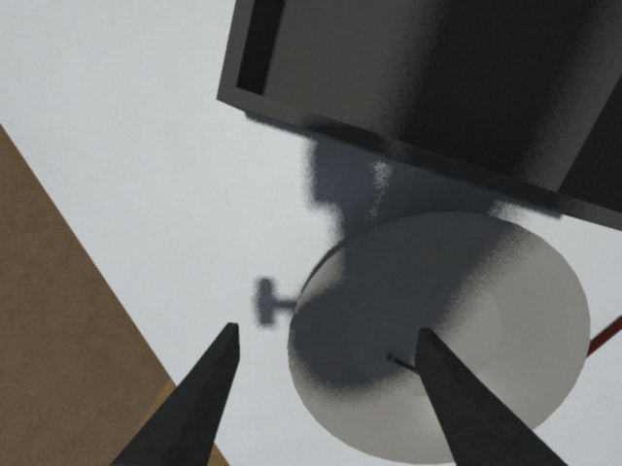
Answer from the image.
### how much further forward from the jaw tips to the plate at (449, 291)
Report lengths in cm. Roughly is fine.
roughly 5 centimeters

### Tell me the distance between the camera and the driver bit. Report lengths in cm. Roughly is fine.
roughly 17 centimeters

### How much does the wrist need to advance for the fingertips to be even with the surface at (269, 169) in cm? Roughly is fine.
roughly 6 centimeters

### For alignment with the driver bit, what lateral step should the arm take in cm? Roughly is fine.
right 16 centimeters

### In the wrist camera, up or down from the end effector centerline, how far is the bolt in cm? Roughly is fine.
down 5 centimeters

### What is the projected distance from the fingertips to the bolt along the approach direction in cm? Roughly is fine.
roughly 5 centimeters

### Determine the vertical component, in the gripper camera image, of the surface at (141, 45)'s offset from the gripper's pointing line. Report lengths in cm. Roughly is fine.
up 12 centimeters

